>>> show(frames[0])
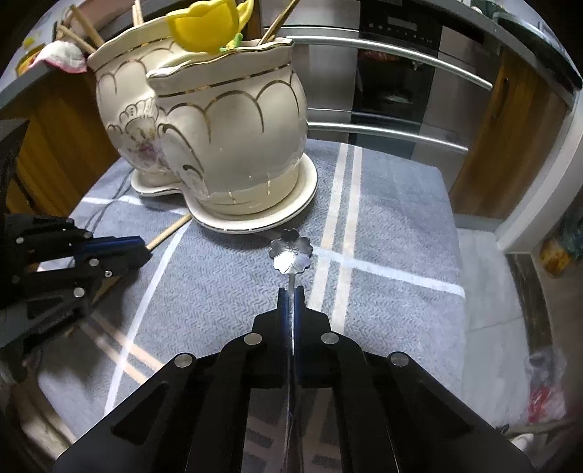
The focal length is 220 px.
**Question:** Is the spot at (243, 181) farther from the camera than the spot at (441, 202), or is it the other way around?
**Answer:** the spot at (441, 202)

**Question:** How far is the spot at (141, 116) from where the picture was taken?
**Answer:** 0.100 m

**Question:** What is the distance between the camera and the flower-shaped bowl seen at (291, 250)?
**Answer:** 0.132 m

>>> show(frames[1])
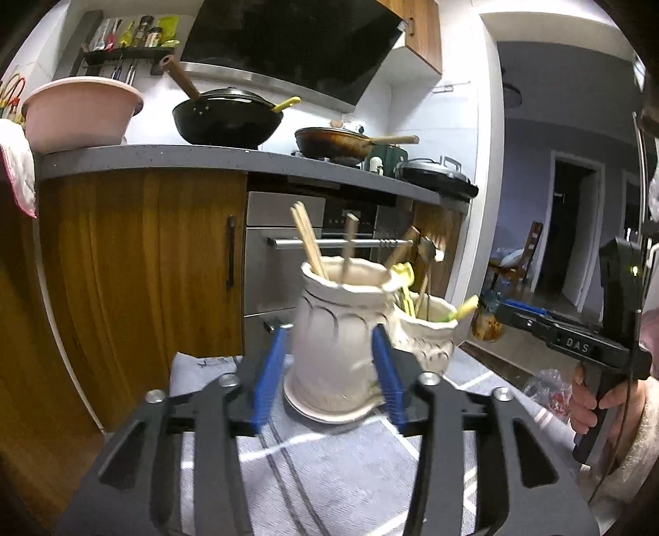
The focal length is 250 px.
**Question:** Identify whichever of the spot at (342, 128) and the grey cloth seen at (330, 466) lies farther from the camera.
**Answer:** the spot at (342, 128)

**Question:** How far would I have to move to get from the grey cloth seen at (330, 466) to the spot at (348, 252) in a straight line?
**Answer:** 0.185 m

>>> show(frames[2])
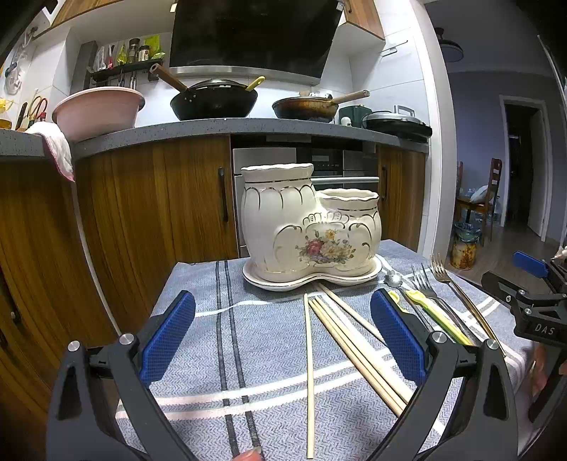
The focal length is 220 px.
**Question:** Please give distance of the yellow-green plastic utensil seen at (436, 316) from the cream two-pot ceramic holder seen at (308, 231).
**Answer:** 0.177 m

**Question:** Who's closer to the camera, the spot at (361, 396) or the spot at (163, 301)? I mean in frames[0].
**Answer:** the spot at (361, 396)

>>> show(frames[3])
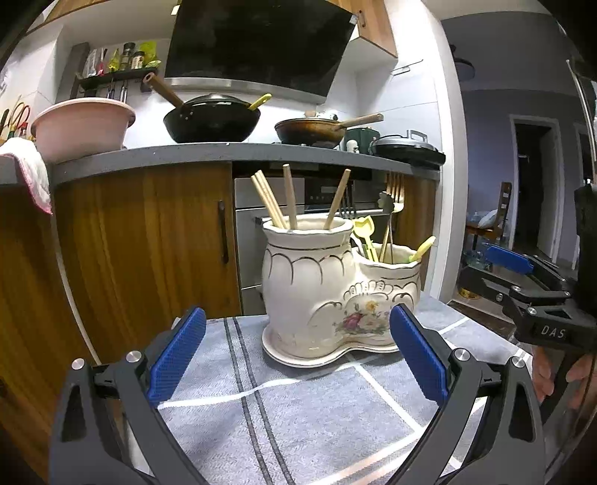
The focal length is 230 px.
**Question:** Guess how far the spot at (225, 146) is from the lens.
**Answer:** 0.467 m

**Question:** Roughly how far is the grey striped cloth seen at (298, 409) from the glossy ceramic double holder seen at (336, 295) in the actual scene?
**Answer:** 0.114 m

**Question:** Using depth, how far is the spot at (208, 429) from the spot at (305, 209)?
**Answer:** 0.578 m

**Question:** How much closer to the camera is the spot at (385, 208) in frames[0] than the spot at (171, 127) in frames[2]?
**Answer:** 0.286 m

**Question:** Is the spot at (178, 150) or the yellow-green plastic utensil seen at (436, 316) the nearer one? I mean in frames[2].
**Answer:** the yellow-green plastic utensil seen at (436, 316)

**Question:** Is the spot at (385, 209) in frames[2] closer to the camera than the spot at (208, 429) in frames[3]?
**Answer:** no

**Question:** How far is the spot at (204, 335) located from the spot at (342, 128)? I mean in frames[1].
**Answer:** 0.890 m

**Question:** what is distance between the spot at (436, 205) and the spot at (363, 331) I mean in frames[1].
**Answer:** 0.898 m

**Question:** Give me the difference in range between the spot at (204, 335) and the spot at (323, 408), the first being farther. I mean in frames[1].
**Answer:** 0.303 m

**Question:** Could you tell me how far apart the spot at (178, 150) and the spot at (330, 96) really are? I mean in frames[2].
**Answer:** 1.167 m

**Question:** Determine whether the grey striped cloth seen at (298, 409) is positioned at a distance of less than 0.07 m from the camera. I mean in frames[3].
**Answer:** no

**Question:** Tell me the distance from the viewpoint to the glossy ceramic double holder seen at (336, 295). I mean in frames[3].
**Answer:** 0.192 m

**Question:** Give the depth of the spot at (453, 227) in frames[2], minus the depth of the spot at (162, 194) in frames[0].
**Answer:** 1.072 m

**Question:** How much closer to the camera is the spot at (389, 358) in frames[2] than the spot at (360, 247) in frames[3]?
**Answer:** 0.106 m

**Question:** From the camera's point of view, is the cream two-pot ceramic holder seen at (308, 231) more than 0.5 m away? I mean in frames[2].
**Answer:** no

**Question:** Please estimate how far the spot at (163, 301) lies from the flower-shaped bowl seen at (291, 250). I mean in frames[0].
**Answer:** 0.093 m

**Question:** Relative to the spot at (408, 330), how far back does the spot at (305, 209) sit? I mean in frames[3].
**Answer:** 0.558 m

